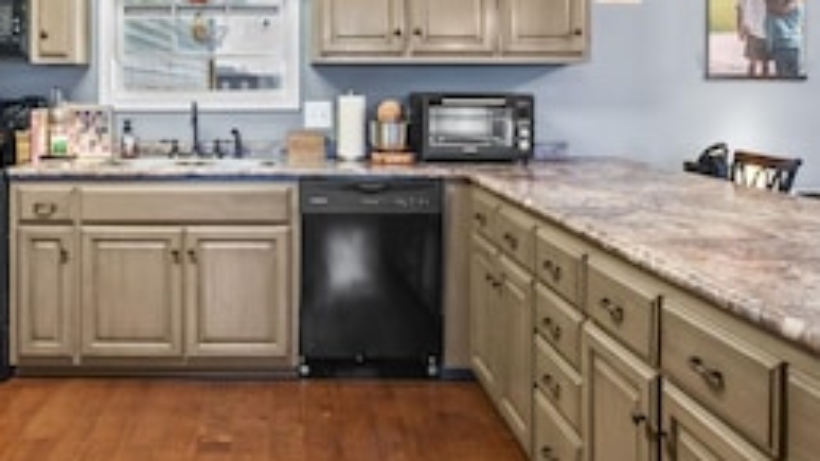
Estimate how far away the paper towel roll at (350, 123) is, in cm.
454.3
